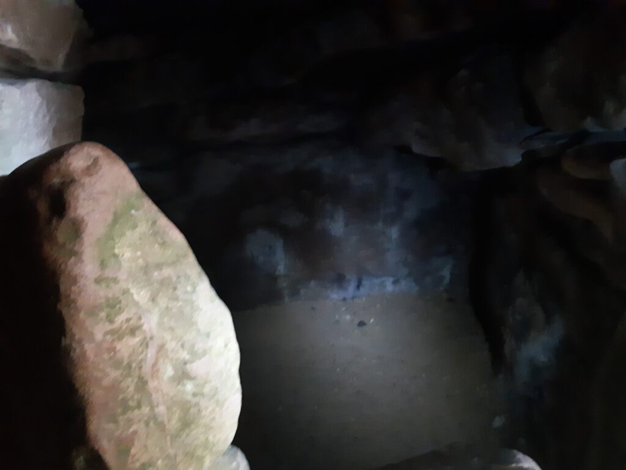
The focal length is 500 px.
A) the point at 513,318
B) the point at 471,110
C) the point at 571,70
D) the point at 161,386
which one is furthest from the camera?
the point at 513,318

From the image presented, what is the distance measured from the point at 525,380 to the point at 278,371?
0.68 m

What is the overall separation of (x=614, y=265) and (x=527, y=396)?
49 centimetres

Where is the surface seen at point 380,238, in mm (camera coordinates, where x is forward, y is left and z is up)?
(1600, -217, -13)

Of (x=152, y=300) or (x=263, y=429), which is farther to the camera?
(x=263, y=429)

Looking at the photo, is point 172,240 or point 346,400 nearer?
point 172,240

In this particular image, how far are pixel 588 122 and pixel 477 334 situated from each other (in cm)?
83

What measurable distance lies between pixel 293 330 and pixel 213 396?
0.88 meters

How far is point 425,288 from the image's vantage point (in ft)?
5.47

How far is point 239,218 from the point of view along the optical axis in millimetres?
1573

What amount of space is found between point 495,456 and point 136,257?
71 cm

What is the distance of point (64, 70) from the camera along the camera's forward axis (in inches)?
48.6

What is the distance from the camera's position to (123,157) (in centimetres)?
146

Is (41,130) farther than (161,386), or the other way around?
(41,130)

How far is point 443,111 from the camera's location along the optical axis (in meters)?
1.17

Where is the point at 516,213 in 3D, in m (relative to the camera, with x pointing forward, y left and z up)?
(1.33, -0.54, 0.06)

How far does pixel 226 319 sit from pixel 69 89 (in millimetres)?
907

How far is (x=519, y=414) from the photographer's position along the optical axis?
1.27 meters

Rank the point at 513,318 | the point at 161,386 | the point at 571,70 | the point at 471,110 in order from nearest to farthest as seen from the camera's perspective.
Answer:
the point at 161,386
the point at 571,70
the point at 471,110
the point at 513,318

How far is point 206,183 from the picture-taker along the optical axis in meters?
1.53

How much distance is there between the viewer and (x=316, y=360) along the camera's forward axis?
151 centimetres

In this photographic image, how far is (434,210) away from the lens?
1.58 metres

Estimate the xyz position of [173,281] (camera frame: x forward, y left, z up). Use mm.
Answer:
(682, 192, -63)
